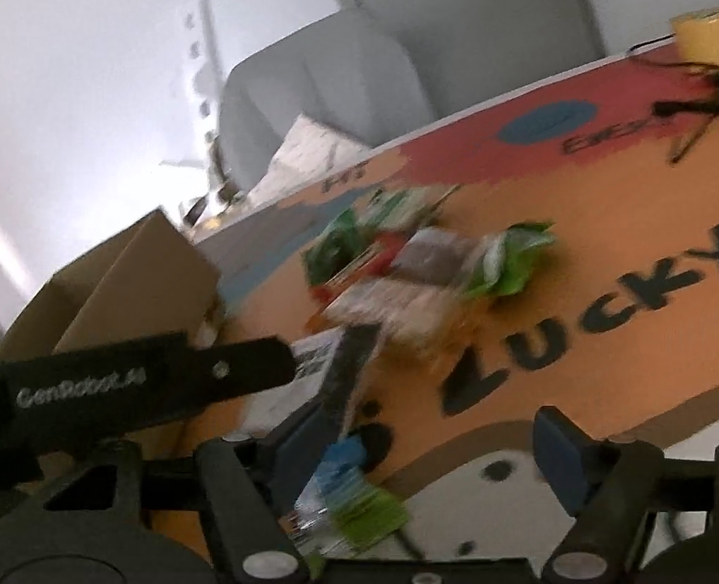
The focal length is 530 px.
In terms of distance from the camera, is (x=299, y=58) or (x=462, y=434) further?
(x=299, y=58)

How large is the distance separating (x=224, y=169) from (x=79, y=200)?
88.8 cm

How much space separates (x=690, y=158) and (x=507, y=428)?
226 mm

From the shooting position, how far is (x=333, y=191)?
0.542 metres

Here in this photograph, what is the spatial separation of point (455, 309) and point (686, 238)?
0.424 ft

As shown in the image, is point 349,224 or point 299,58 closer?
point 349,224

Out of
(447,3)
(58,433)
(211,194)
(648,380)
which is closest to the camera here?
(58,433)

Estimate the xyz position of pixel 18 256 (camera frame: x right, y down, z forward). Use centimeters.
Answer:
(-184.5, -18.0, 239.9)

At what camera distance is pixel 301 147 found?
3.648ft

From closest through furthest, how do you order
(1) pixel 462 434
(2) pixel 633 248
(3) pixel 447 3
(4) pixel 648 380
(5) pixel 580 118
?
(4) pixel 648 380
(1) pixel 462 434
(2) pixel 633 248
(5) pixel 580 118
(3) pixel 447 3

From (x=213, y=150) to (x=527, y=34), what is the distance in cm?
125.6

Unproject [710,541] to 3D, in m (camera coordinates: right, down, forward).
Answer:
(0.044, 0.033, 0.051)

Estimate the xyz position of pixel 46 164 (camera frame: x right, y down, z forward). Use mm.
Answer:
(-1489, -582, 2108)

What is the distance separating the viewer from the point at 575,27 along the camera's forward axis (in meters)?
1.719

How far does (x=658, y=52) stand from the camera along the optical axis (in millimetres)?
465

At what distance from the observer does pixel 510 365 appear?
0.767ft

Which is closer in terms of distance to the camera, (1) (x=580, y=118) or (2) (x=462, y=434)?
(2) (x=462, y=434)

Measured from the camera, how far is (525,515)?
0.170 m

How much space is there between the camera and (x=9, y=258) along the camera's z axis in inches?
94.77

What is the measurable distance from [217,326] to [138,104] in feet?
6.343

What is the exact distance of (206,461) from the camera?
0.286ft

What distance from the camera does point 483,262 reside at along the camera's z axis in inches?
10.54

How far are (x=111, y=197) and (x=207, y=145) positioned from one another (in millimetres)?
616
